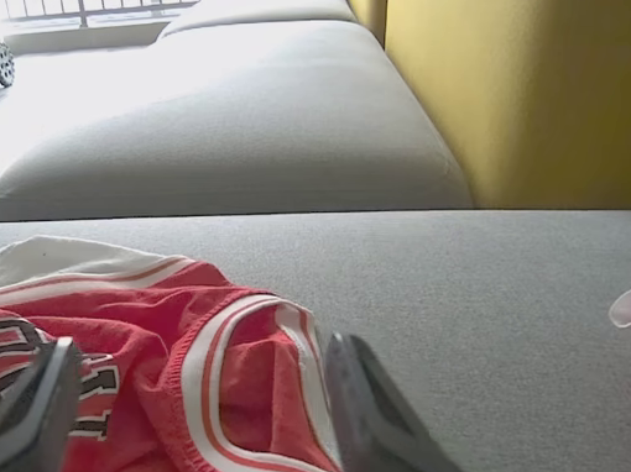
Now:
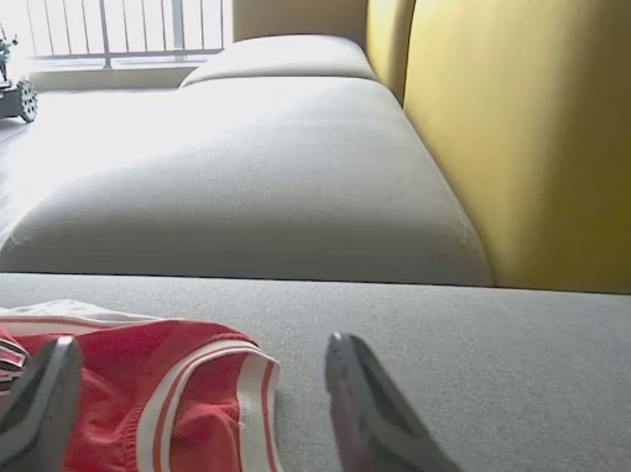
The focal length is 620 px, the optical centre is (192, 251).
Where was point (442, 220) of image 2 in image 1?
[423, 151]
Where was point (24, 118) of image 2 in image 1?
[1, 82]
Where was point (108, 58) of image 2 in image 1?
[83, 17]
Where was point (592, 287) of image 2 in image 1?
[568, 205]
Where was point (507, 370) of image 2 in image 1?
[483, 278]
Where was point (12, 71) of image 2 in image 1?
out of view
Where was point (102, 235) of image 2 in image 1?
[85, 183]
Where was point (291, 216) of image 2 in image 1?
[272, 154]
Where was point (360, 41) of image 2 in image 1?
out of view
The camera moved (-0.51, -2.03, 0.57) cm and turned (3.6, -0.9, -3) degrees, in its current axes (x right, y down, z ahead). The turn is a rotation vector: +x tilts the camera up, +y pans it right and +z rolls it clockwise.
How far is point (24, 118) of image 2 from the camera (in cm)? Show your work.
In image 1: (1, 82)
Lens distortion: small
Corrected for the turn = (1, 82) rotated by (-3.6, 0.9, 3) degrees = (22, 115)
Disparity in y = 115 - 118 = -3 px, too small to triangulate
Depth by eye ≈ 297.7 cm
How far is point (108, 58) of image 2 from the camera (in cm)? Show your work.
In image 1: (83, 17)
Lens distortion: small
Corrected for the turn = (83, 17) rotated by (-3.6, 0.9, 3) degrees = (106, 56)
Disparity in x = 106 - 108 = -2 px, too small to triangulate
Depth by eye ≈ 390.4 cm
